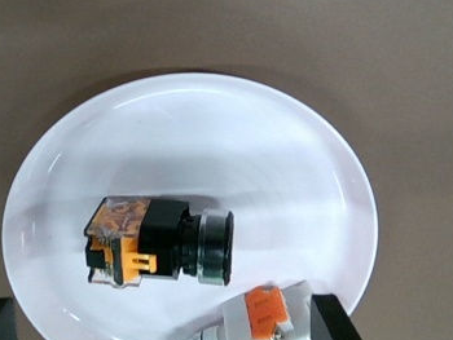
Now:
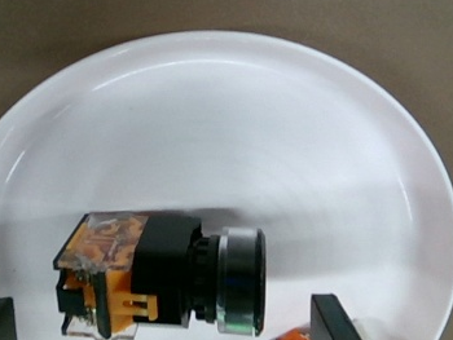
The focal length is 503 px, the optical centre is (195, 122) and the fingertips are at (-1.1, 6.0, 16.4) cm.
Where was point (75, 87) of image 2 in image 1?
[100, 107]
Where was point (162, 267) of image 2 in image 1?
[160, 236]
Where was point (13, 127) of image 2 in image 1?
[53, 134]
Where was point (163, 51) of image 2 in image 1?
[165, 83]
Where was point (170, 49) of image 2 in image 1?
[169, 82]
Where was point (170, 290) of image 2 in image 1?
[165, 252]
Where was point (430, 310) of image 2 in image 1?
[357, 273]
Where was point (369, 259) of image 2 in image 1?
[312, 231]
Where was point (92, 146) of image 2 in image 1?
[110, 148]
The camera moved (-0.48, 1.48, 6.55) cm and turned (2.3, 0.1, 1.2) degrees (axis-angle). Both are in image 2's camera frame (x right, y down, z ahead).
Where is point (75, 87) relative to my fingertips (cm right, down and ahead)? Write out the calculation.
Match in image 1: (100, 107)
Lens distortion: small
With the camera's turn undone = (100, 107) rotated by (-2.3, -0.1, -1.2) degrees = (99, 129)
Disparity in y = 129 - 87 = 42 px
Pixels from centre = 129 - 122 = 7 px
Depth = (focal length * move down - pixels from centre * move ahead) / disparity = (503 * 1.48 - 7 * 6.55) / 42 = (744.44 - 45.85) / 42 = 698.59 / 42 = 16.6 cm
Right of the camera = (x - centre x) * depth / focal length = (75 - 195) * 16.6 / 503 = -4.0 cm
Down from the camera = (y - centre y) * depth / focal length = (87 - 122) * 16.6 / 503 = -1.2 cm
Offset = (right, down, depth) - fingertips = (-4.0, -1.2, 16.6) - (-1.1, 6.0, 16.4) = (-2.9, -7.2, 0.2) cm
Would the fingertips close on that exact spot? no
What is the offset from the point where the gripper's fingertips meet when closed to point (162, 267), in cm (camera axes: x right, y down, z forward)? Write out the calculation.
Match in image 1: (160, 236)
Lens distortion: small
With the camera's turn undone = (160, 236) rotated by (-2.3, -0.1, -1.2) degrees = (161, 258)
Disparity in y = 258 - 267 = -9 px, too small to triangulate
Estimated depth ≈ 15.6 cm
Right of the camera = (x - centre x) * depth / focal length = (162 - 195) * 15.6 / 503 = -1.0 cm
Down from the camera = (y - centre y) * depth / focal length = (267 - 122) * 15.6 / 503 = 4.5 cm
Offset = (right, down, depth) - fingertips = (-1.0, 4.5, 15.6) - (-1.1, 6.0, 16.4) = (0.1, -1.5, -0.8) cm
Would the fingertips close on that exact spot? maybe
